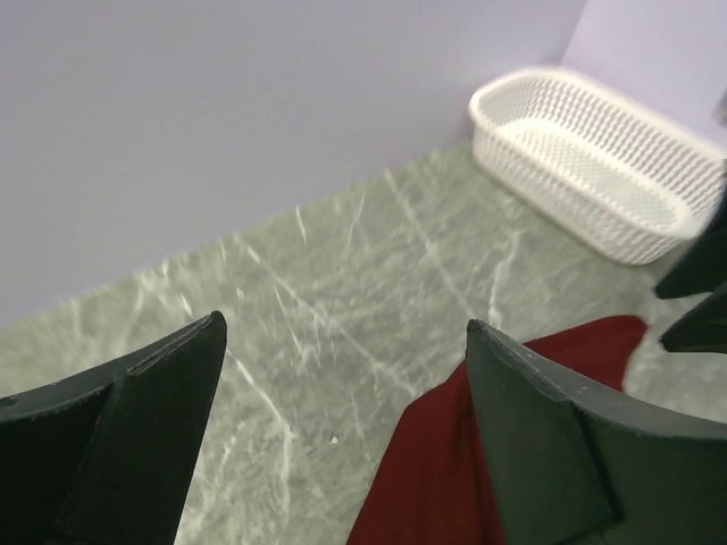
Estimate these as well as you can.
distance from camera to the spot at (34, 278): 18 inches
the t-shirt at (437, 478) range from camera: 15 inches
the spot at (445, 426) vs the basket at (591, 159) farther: The basket at (591, 159)
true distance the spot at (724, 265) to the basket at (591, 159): 16 inches
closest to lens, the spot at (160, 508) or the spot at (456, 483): The spot at (160, 508)
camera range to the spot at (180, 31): 15 inches
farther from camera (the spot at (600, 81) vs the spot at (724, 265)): The spot at (600, 81)
